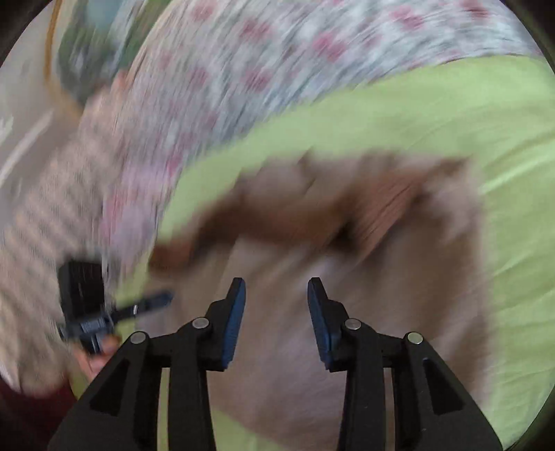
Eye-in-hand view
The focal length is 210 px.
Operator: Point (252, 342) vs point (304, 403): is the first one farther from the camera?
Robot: yes
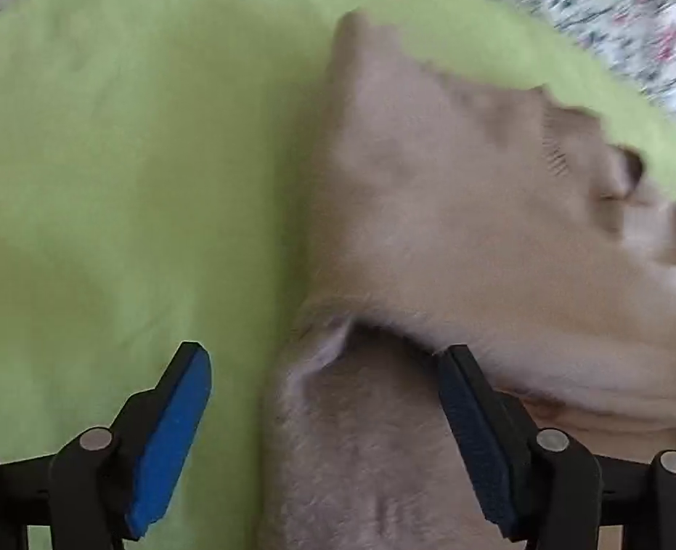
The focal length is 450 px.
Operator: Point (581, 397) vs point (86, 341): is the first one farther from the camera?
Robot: yes
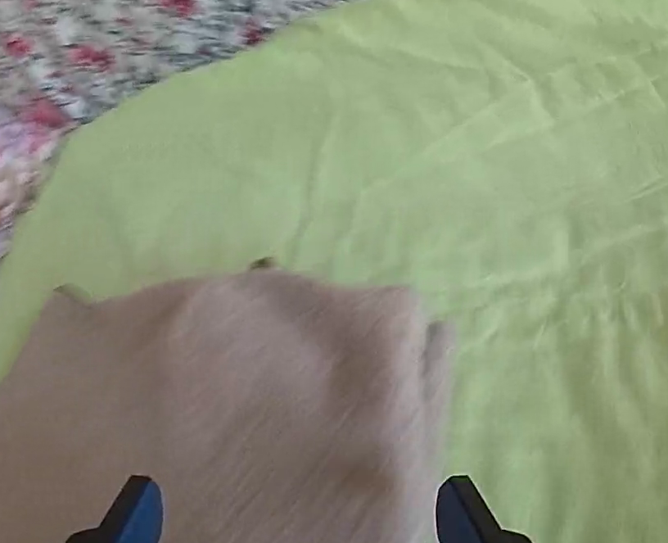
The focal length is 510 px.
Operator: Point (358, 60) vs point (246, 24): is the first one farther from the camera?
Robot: no
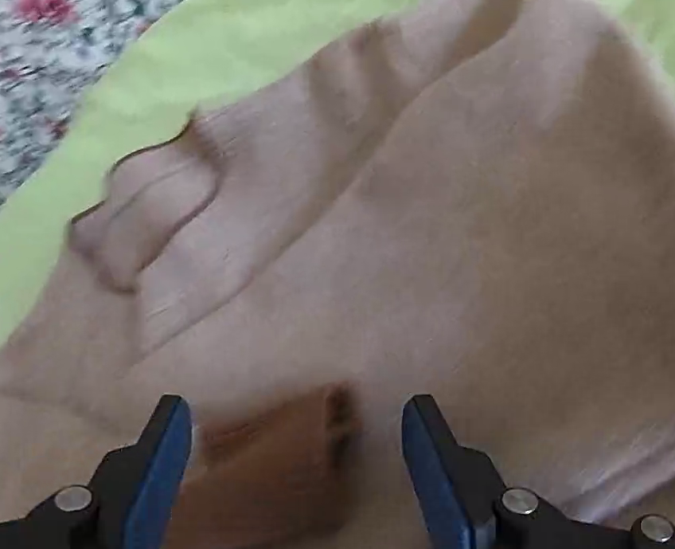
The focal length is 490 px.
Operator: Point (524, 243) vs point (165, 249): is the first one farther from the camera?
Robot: no
